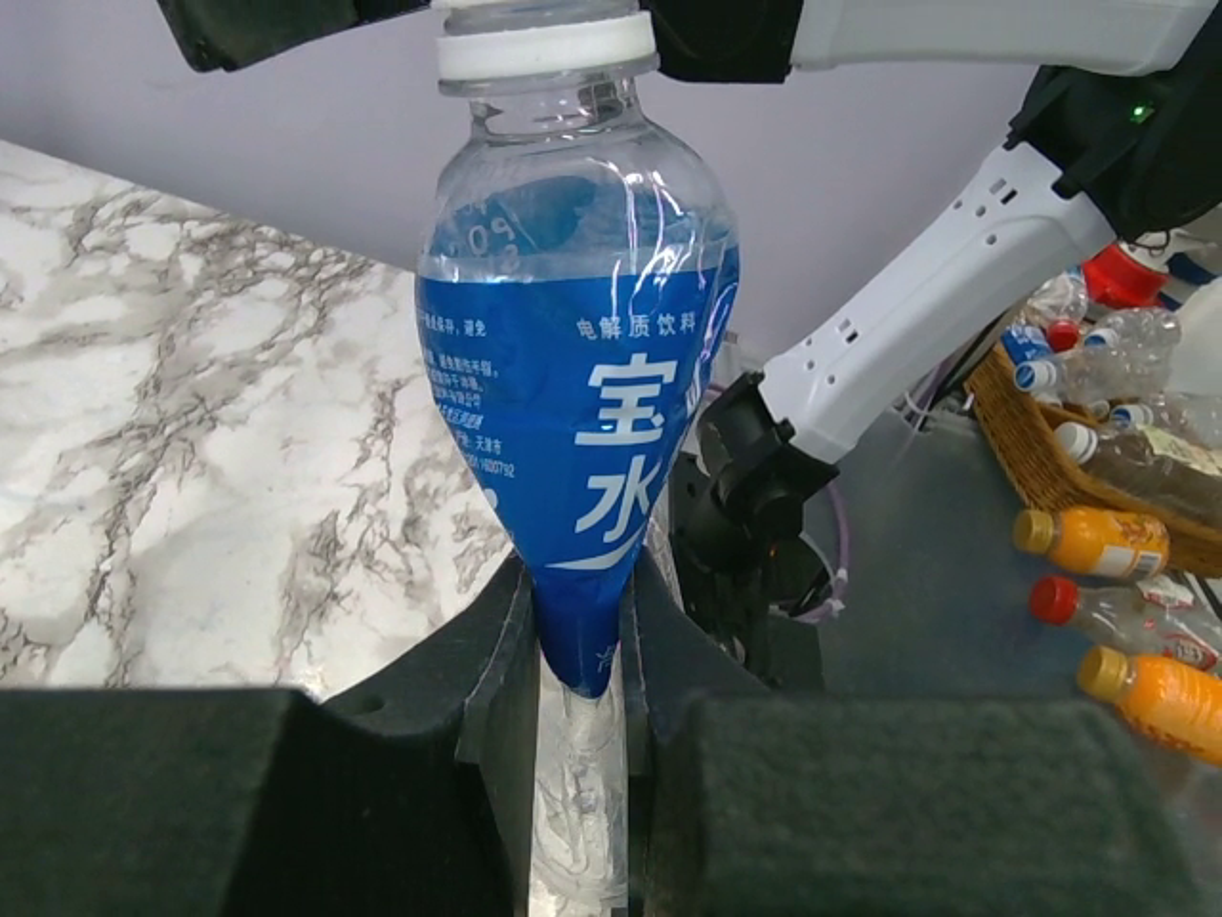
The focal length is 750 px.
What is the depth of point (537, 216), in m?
0.102
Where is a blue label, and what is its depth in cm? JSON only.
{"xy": [569, 383], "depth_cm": 10.5}
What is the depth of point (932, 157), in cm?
66.0
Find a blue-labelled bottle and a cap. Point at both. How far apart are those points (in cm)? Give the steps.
Blue-labelled bottle: at (579, 285), depth ≈ 10.0 cm
Cap: at (1054, 597), depth ≈ 63.8 cm
Offset in the image plane ≈ 40.5 cm
Depth offset = 63.8 - 10.0 = 53.8 cm
Total distance = sqrt(offset in the image plane^2 + depth offset^2) = sqrt(40.5^2 + 53.8^2) = 67.3 cm
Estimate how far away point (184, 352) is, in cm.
54.5
